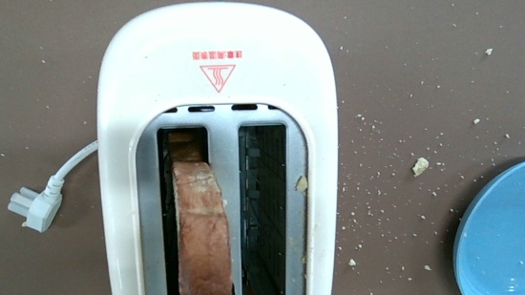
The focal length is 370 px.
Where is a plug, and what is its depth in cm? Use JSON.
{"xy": [38, 207], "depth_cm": 31.8}
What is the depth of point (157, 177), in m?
0.191
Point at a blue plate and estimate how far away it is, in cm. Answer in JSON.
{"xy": [494, 249], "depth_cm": 40.4}
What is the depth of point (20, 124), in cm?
32.4
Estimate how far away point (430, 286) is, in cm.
41.0
